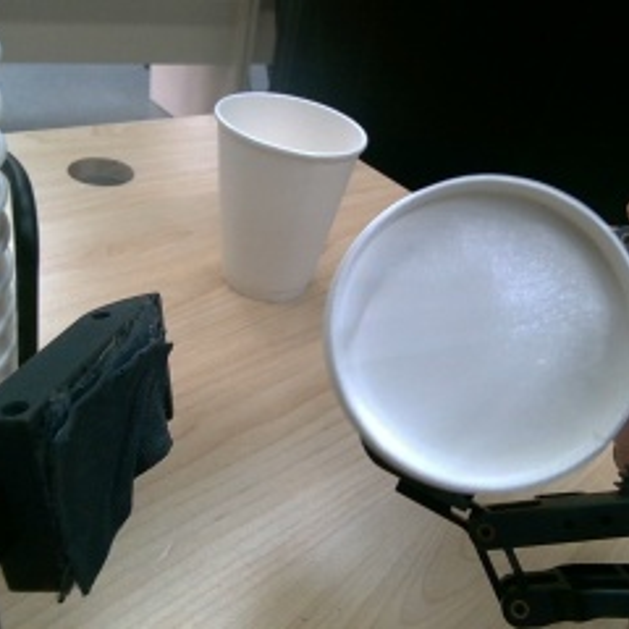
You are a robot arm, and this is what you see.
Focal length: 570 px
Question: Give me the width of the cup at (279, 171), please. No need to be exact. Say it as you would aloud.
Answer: seventy-one millimetres

